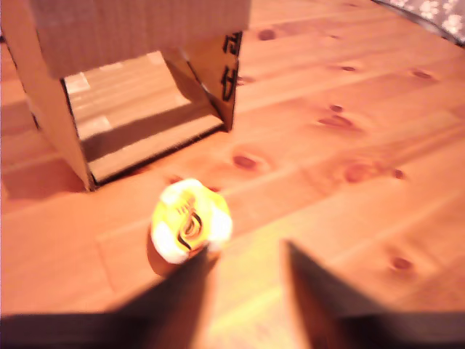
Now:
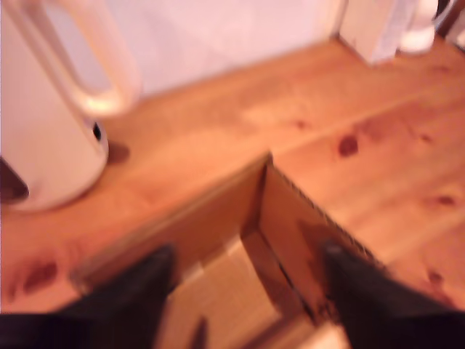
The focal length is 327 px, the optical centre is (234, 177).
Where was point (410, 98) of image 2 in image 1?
[324, 18]
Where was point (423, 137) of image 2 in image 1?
[333, 37]
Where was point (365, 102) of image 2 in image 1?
[286, 16]
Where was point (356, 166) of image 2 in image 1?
[274, 47]
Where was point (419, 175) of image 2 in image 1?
[328, 55]
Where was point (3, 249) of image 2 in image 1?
out of view
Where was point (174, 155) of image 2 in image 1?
hidden
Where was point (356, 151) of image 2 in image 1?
[275, 39]
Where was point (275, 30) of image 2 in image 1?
out of view
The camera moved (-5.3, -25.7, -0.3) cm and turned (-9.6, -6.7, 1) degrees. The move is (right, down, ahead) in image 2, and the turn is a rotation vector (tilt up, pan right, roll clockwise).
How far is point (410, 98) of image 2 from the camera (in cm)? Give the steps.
In image 1: (324, 18)
Lens distortion: small
Without the rotation = (324, 18) rotated by (9.6, 6.7, -1) degrees = (375, -68)
Disparity in y = -68 − 98 = -166 px
Pixels from centre = -68 − 177 = -245 px
Depth = (focal length × move down − pixels from centre × move ahead) ÷ disparity = (327 × (-25.7) − (-245) × (-0.3)) ÷ (-166) = (-8403.9 − 73.5) ÷ (-166) = -8477.4 ÷ (-166) = 51.1 cm
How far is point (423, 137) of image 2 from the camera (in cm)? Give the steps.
In image 1: (333, 37)
Lens distortion: small
Without the rotation = (333, 37) rotated by (9.6, 6.7, -1) degrees = (385, -45)
Disparity in y = -45 − 137 = -182 px
Pixels from centre = -45 − 177 = -222 px
Depth = (focal length × move down − pixels from centre × move ahead) ÷ disparity = (327 × (-25.7) − (-222) × (-0.3)) ÷ (-182) = (-8403.9 − 66.6) ÷ (-182) = -8470.5 ÷ (-182) = 46.5 cm
